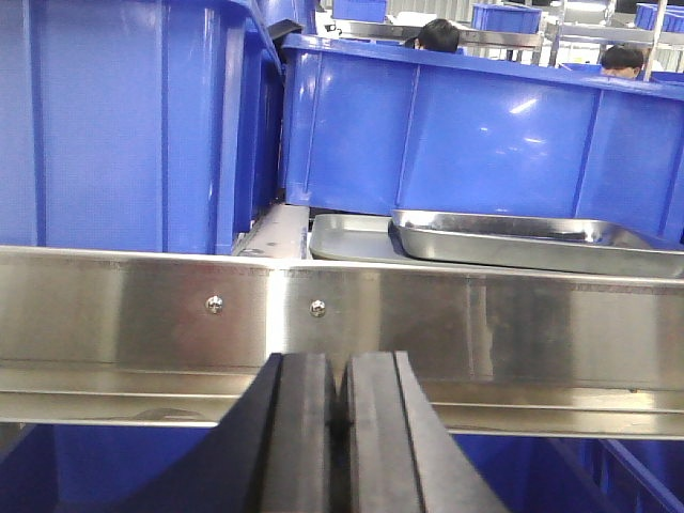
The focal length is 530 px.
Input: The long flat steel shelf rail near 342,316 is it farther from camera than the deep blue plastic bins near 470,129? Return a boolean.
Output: false
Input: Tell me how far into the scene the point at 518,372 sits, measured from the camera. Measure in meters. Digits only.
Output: 0.309
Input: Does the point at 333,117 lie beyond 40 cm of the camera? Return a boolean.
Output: true
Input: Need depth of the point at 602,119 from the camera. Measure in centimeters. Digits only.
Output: 55.6
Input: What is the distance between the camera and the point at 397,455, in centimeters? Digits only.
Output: 8.0
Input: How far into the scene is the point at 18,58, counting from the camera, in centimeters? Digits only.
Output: 28.2
